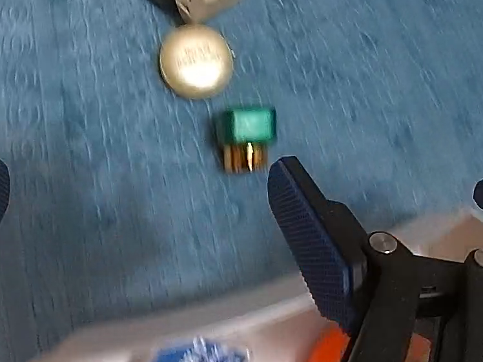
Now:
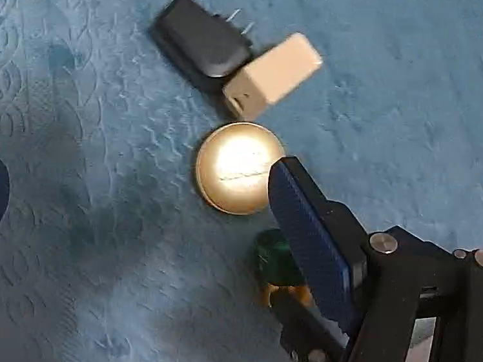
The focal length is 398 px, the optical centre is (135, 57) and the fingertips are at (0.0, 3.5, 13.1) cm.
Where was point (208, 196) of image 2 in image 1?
[170, 81]
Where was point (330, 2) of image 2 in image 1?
out of view
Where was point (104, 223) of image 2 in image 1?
[92, 110]
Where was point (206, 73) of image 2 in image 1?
out of view
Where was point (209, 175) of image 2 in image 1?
[169, 64]
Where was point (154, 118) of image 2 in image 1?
[127, 29]
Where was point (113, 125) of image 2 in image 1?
[97, 37]
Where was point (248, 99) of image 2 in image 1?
[191, 1]
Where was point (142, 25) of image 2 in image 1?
out of view
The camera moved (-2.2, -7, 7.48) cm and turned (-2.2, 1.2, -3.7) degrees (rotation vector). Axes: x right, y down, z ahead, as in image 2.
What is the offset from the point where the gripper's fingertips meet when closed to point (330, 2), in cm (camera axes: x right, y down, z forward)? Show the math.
Same point in image 1: out of view, so can't triangulate
Depth ≈ 26.5 cm
Right of the camera ≈ 14.3 cm
Down from the camera ≈ -4.1 cm
From the fingertips = (right, down, depth) − fingertips = (14.3, -4.1, 26.5) − (0.0, 3.5, 13.1) = (14.3, -7.6, 13.4) cm
Between the fingers? no
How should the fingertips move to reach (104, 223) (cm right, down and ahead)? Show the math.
Same point in image 1: (92, 110)
Lens distortion: too large to triangulate
Depth ≈ 21.5 cm
Right of the camera ≈ -1.8 cm
Down from the camera ≈ 9.6 cm
From the fingertips = (right, down, depth) − fingertips = (-1.8, 9.6, 21.5) − (0.0, 3.5, 13.1) = (-1.8, 6.1, 8.4) cm
Between the fingers? no
